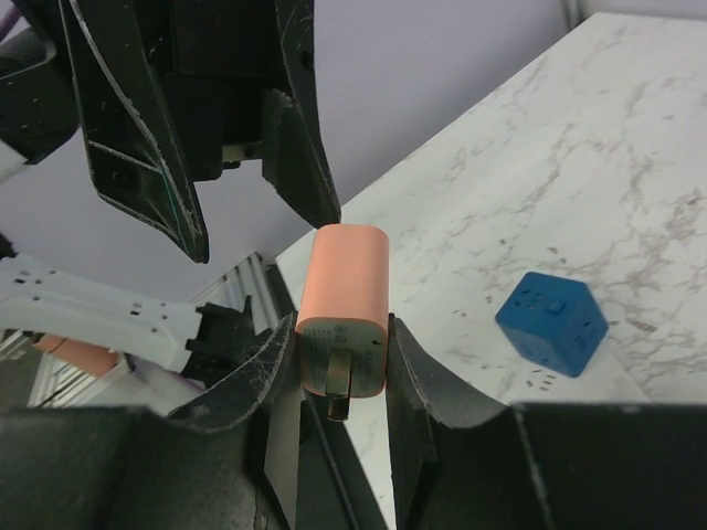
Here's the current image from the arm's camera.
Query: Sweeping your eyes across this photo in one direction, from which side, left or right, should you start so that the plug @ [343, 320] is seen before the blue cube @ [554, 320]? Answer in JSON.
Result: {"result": "left"}
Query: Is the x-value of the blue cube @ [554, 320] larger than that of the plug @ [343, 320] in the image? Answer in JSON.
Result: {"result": "yes"}
